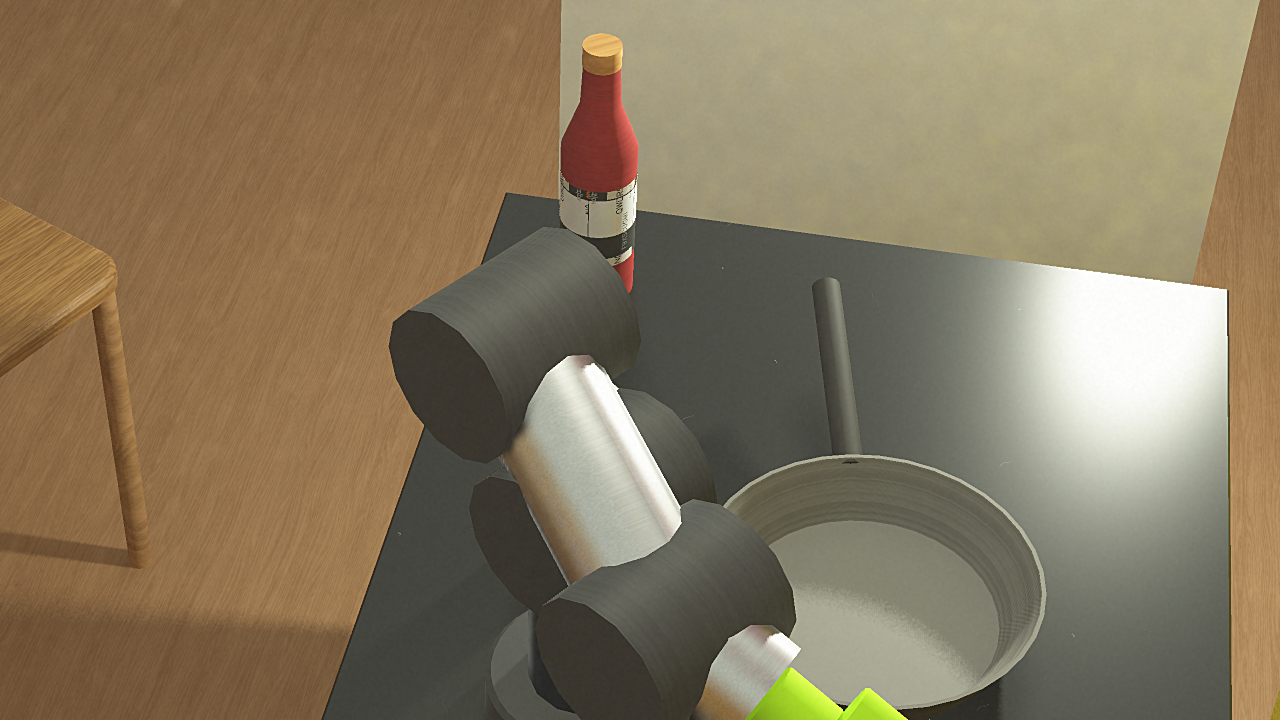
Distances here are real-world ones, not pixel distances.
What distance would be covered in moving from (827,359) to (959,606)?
222mm

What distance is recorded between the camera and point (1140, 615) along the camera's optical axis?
1747 millimetres

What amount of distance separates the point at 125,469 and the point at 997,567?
141.9 cm

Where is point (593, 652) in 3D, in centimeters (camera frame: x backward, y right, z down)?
(-142.1, -2.7, 16.8)

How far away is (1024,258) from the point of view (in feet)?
7.889

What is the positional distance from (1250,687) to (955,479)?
1.276 m

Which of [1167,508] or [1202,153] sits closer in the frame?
[1167,508]

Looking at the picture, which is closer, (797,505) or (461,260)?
(797,505)

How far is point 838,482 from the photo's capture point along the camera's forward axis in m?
1.795

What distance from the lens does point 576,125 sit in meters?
1.882

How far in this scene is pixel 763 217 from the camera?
7.962ft

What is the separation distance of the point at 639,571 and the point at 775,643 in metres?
0.090

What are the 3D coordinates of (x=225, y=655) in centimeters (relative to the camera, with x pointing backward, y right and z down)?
(-289.9, -48.6, 34.6)

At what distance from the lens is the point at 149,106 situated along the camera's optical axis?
3.697 meters

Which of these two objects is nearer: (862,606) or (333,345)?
(862,606)

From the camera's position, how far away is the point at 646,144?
7.850 ft

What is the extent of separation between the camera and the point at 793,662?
1.698 m
